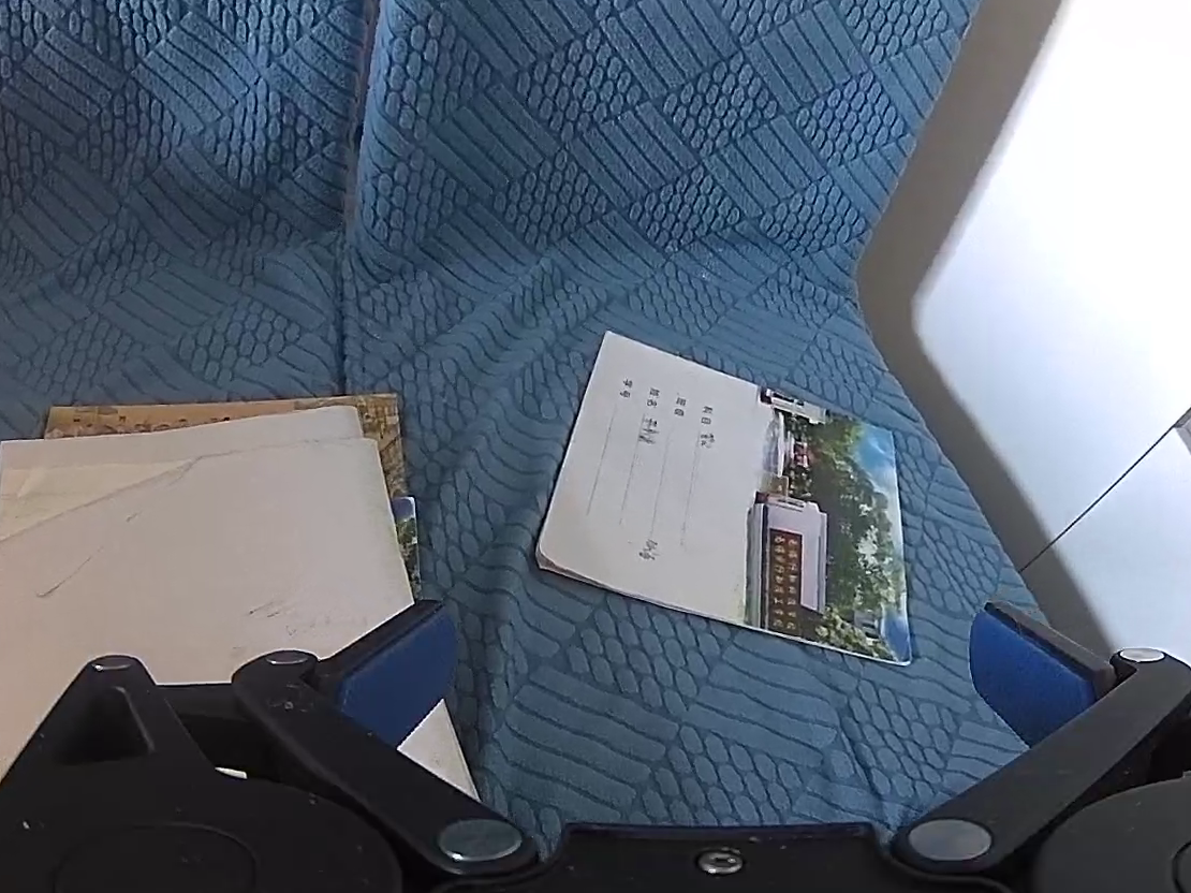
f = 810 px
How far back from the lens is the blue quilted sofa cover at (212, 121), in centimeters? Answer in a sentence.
In this image, the depth of the blue quilted sofa cover at (212, 121) is roughly 39.4 cm.
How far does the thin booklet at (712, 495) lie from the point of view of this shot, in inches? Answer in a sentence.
The thin booklet at (712, 495) sits 17.3 in from the camera.
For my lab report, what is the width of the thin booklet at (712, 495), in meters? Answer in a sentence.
Measured across, the thin booklet at (712, 495) comes to 0.201 m.
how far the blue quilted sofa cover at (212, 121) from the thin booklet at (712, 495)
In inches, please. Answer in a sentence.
The Euclidean distance from the blue quilted sofa cover at (212, 121) to the thin booklet at (712, 495) measures 14.8 in.
